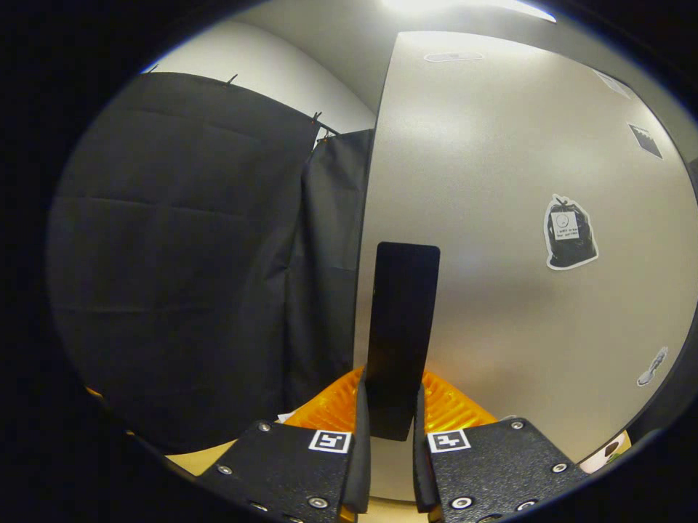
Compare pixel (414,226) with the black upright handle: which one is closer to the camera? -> The black upright handle.
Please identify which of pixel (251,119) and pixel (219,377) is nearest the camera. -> Pixel (219,377).
